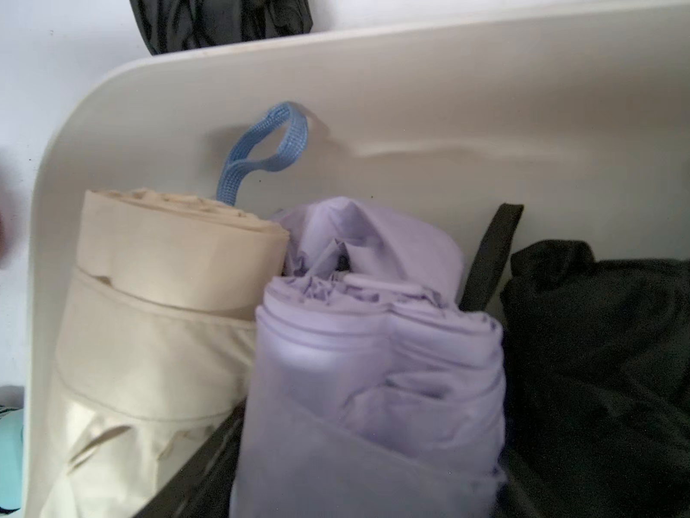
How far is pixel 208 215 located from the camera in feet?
0.261

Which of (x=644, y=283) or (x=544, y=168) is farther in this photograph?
(x=544, y=168)

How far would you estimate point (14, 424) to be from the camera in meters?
0.183

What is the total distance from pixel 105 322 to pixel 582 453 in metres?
0.134

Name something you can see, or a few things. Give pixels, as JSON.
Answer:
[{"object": "lavender umbrella", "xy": [365, 380]}]

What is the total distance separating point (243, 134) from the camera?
0.136 metres

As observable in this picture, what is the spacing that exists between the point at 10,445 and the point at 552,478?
281 mm

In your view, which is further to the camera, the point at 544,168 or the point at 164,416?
the point at 544,168

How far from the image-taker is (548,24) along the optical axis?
2.85 inches

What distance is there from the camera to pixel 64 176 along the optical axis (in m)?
0.109

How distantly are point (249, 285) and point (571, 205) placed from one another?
0.474 feet

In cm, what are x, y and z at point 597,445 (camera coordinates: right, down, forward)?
(7.0, 4.8, 7.9)

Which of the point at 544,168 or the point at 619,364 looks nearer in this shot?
the point at 619,364

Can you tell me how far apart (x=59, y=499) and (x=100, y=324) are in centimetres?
4.3

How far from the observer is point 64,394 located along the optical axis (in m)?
0.079

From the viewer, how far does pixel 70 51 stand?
207 millimetres

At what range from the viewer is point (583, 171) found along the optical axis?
0.131 m

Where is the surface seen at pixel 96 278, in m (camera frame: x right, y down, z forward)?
(-0.064, 0.005, 0.076)
